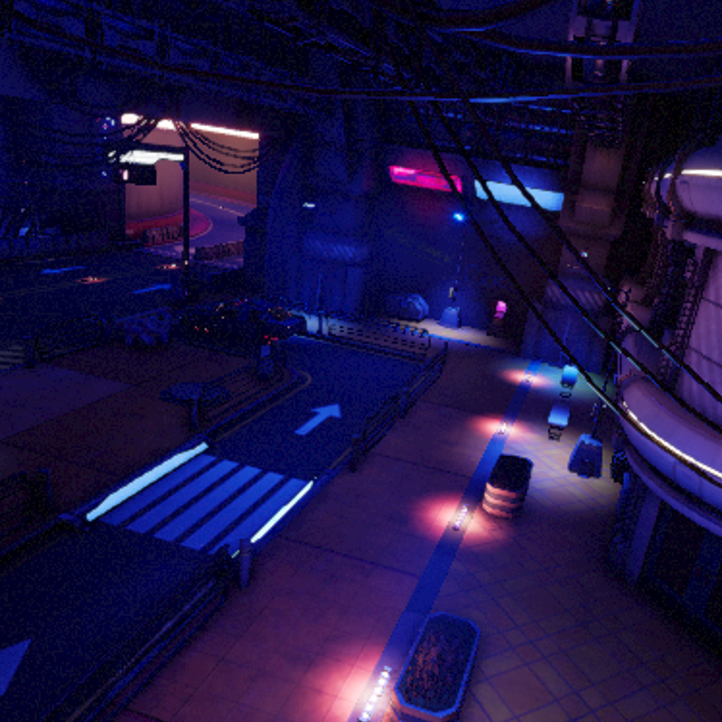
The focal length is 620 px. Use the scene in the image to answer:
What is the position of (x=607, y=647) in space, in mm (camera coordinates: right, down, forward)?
(4877, 5670, 11298)

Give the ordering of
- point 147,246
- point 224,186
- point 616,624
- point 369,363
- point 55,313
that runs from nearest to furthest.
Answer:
point 616,624
point 369,363
point 55,313
point 147,246
point 224,186

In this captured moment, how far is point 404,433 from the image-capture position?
20.1m

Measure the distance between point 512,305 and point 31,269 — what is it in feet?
85.0

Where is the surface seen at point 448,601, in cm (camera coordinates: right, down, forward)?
(187, 500, 1241)

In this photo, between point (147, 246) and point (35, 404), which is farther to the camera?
point (147, 246)

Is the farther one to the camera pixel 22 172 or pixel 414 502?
pixel 22 172

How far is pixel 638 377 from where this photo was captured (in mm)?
12574

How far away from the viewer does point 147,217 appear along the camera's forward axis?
50.1 m

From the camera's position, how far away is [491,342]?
31.7m

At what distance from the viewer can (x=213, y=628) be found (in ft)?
37.7

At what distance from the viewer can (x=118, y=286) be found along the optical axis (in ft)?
115

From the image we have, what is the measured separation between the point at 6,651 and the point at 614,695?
411 inches

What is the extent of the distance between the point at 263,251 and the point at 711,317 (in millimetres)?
28700

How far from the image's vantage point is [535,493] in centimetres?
1696

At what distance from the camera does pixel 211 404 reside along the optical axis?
64.8 feet

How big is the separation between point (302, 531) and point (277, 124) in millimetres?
24073

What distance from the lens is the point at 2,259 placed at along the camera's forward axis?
37157 millimetres

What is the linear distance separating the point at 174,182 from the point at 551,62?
37.6 metres

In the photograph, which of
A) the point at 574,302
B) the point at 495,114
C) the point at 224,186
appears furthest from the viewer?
the point at 224,186

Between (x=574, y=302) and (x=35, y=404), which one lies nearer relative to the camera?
(x=574, y=302)

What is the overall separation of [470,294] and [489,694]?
25829mm

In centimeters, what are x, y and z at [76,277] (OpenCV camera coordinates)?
(-1476, -434, 3610)
